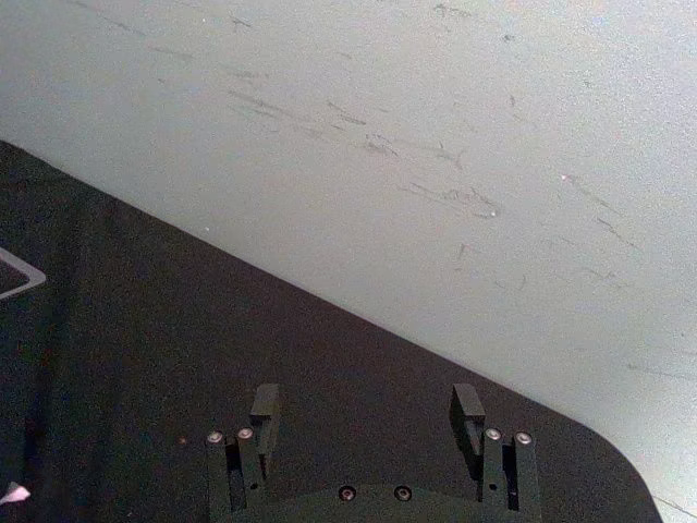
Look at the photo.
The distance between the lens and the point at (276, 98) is 39.9 centimetres.
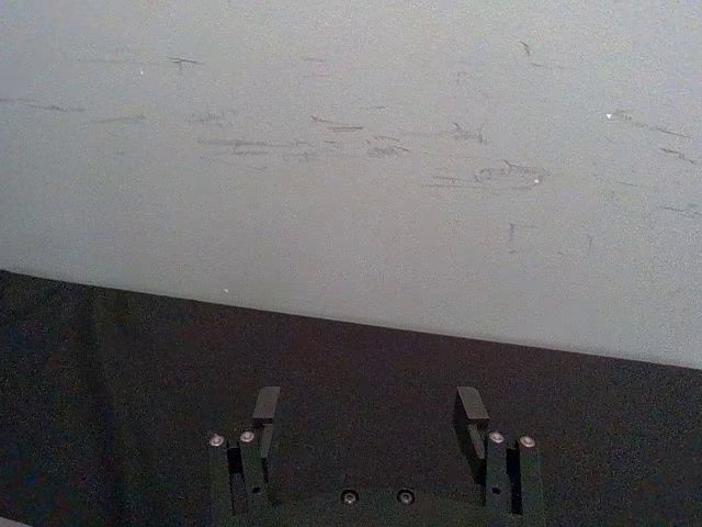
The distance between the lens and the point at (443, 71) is 30.2 centimetres.
